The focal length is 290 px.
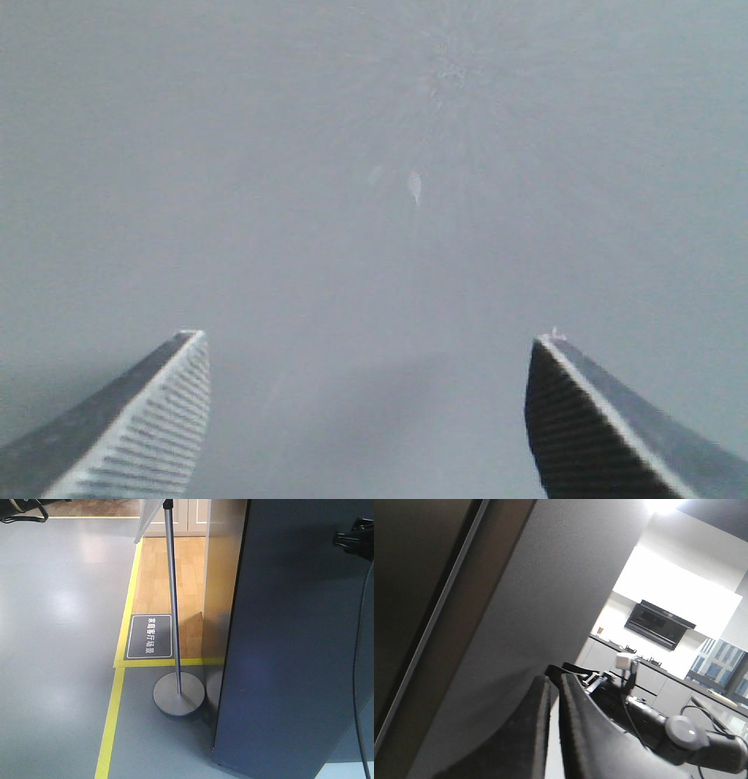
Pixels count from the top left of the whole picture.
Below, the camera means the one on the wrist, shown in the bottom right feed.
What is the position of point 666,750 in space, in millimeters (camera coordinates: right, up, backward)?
(171, -189, -442)

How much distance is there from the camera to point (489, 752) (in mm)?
67

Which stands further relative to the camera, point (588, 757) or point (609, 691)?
point (609, 691)

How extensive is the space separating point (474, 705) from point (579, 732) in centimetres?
45.5

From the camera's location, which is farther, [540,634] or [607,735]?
[540,634]

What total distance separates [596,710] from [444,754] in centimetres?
46.1

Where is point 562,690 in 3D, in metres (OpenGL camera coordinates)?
(0.003, -0.023, -0.104)

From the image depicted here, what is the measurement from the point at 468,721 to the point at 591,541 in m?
0.476

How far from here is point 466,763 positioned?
62 mm

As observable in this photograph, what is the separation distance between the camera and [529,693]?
0.317ft

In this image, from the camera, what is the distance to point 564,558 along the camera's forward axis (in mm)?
578

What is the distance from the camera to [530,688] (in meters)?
0.100

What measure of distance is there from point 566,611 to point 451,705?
0.403 meters

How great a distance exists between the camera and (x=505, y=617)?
0.450 meters

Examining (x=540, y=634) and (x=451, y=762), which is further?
(x=540, y=634)

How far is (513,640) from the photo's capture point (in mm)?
522

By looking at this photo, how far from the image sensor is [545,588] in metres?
0.550
